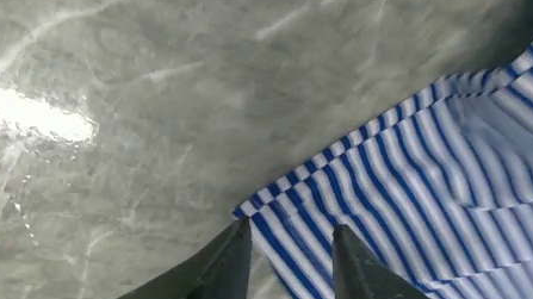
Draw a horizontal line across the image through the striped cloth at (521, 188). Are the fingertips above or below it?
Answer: Below
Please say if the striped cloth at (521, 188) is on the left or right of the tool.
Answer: Right
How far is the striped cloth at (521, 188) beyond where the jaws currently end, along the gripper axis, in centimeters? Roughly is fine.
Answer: 6 centimeters
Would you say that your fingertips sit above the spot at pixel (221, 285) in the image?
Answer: Yes
